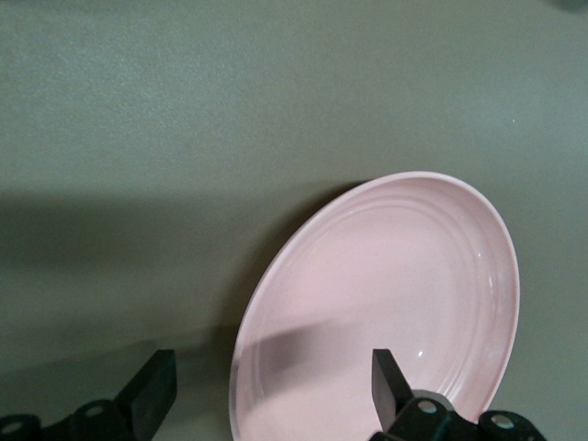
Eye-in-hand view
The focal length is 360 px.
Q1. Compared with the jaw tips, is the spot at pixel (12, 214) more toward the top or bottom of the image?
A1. top

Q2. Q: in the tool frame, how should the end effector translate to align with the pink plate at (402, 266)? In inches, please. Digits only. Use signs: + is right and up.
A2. (+2.9, +1.3)

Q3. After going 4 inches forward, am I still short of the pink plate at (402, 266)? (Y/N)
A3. N

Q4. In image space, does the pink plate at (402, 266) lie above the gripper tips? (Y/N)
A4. Y

